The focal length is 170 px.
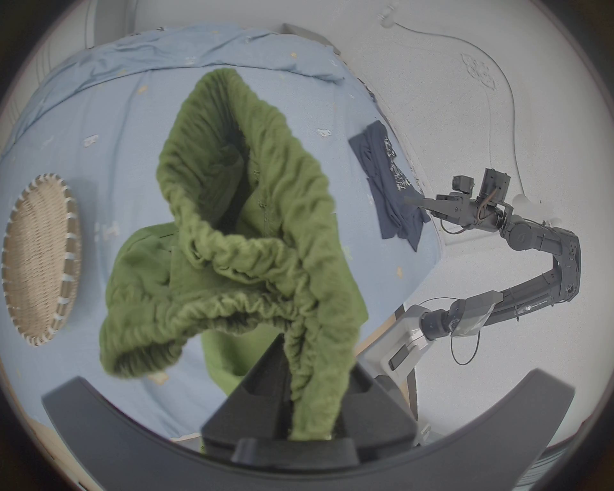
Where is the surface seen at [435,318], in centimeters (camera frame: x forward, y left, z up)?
(37.7, -36.9, -20.7)

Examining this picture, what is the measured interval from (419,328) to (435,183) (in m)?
0.661

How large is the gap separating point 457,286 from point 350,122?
3.008 ft

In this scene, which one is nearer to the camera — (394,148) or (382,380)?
(382,380)

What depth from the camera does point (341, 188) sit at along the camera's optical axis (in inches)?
16.44

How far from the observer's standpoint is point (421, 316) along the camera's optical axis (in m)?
0.423

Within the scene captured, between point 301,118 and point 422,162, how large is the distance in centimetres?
64.6

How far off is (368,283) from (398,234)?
0.219 meters

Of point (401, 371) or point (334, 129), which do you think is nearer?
point (401, 371)

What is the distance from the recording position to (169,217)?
22.3cm

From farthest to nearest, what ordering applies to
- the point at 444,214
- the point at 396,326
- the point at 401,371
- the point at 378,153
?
the point at 378,153 → the point at 396,326 → the point at 401,371 → the point at 444,214

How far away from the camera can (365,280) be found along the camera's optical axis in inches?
15.45

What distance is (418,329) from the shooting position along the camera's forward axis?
15.77 inches

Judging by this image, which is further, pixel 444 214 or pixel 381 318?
pixel 381 318

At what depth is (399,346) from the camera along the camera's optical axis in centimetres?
37.8

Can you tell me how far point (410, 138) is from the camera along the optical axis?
2.199 ft

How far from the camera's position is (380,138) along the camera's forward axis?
1.714ft

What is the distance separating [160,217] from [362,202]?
18.27 inches

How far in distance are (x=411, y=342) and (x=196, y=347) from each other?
53.0 cm

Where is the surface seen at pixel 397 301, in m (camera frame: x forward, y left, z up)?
(0.439, -0.269, -0.165)

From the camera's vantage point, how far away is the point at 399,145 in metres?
0.698

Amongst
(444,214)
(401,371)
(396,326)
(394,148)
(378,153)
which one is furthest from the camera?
(394,148)

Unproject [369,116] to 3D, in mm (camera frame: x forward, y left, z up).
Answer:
(616, -288, 598)
